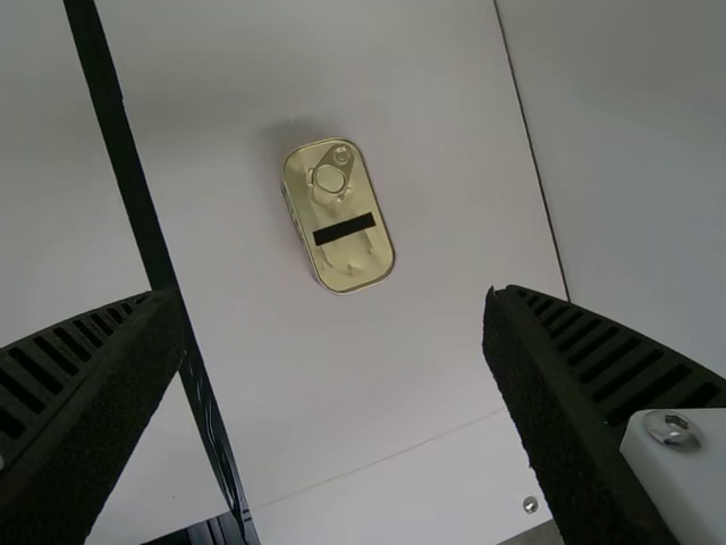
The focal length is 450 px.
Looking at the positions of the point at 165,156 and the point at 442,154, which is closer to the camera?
the point at 165,156

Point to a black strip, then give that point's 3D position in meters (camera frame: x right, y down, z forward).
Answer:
(344, 229), at (-0.013, -0.028, 0.296)

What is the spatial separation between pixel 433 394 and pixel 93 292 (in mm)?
263

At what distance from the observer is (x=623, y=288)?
333 millimetres

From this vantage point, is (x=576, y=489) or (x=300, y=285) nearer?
(x=576, y=489)

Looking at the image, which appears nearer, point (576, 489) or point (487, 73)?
point (576, 489)

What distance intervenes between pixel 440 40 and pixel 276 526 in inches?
15.79

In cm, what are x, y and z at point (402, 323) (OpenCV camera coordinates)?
(3.0, 4.0, 35.4)

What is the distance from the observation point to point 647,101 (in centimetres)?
27.3

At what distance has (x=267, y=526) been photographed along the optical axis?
0.331m

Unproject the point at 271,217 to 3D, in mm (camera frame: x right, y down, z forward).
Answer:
(-68, -40, 331)

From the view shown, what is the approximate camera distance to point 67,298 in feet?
0.988

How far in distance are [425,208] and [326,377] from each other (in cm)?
15.4

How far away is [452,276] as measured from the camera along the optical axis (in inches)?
14.29

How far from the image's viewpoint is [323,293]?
1.115 feet

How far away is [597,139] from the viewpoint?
0.316 metres

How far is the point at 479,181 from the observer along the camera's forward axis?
0.368 meters

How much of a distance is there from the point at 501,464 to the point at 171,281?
0.303 m
